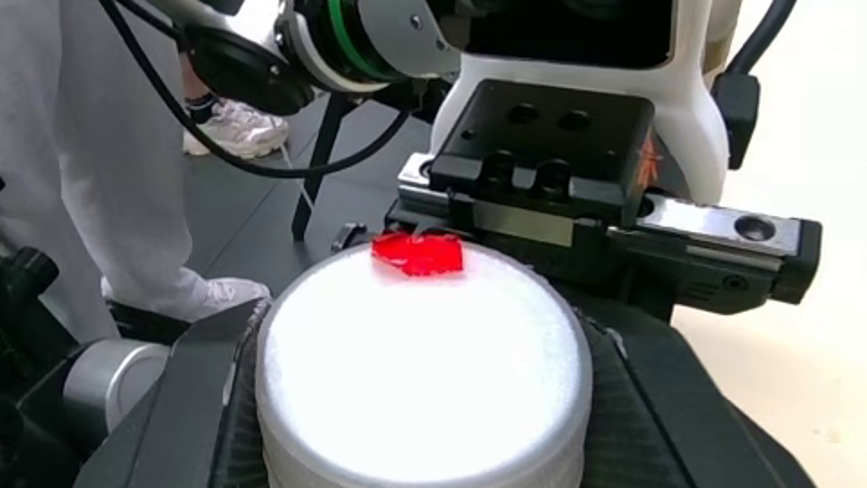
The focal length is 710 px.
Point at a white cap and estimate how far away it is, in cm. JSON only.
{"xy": [421, 361], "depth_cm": 7.8}
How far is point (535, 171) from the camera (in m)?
0.126
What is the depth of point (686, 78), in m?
0.134
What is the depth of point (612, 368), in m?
0.076
